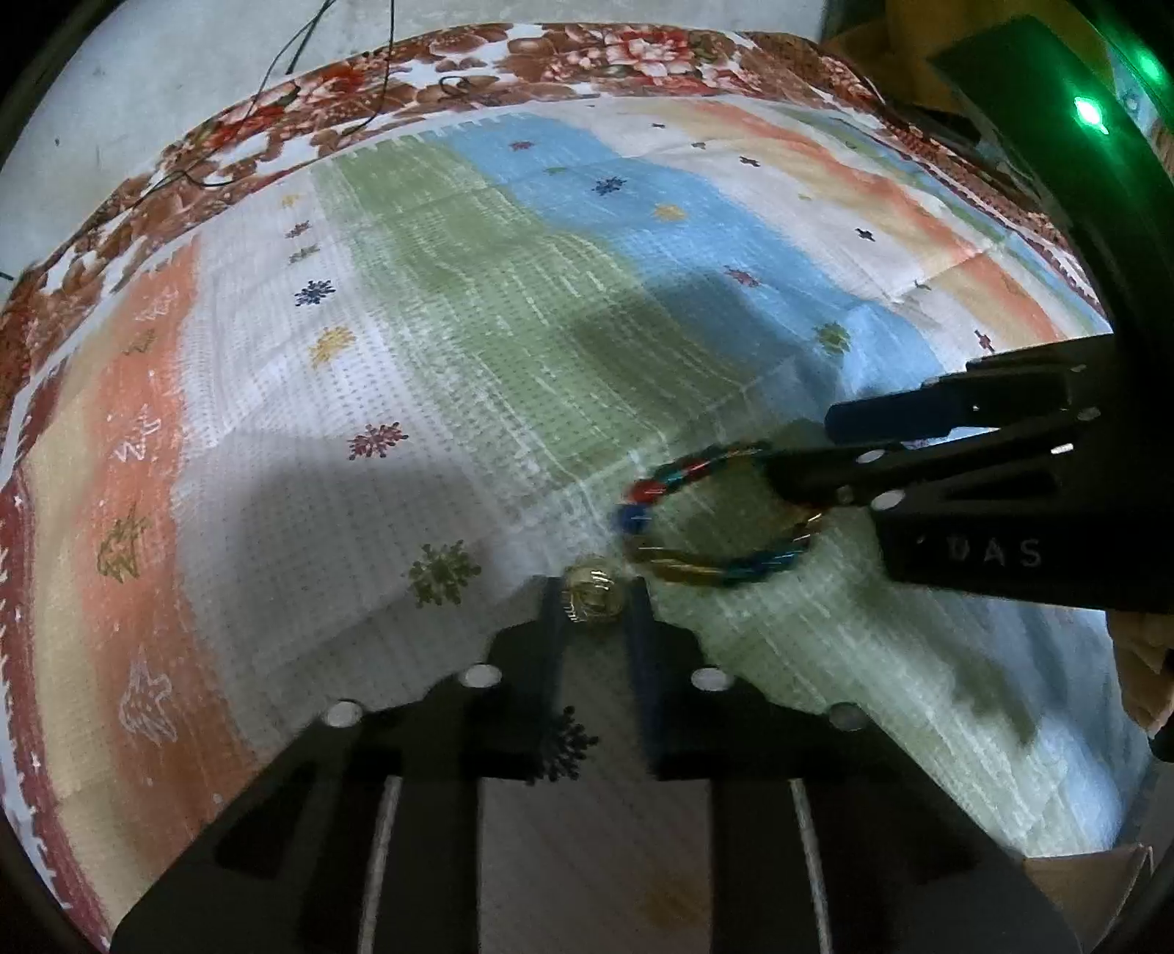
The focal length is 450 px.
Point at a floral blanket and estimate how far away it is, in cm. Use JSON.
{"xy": [312, 428], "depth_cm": 14.5}
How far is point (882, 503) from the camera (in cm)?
7.3
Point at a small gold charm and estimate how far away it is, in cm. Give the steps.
Pixel: (593, 584)
Opposite edges: (593, 555), (593, 623)
Span in pixels = 623 - 555 = 68 px
Real span ~ 1.9 cm
Distance = focal length * real span / span in pixels = 450 * 1.9 / 68 = 12.6 cm
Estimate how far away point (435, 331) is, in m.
0.17
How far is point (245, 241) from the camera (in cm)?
22.1
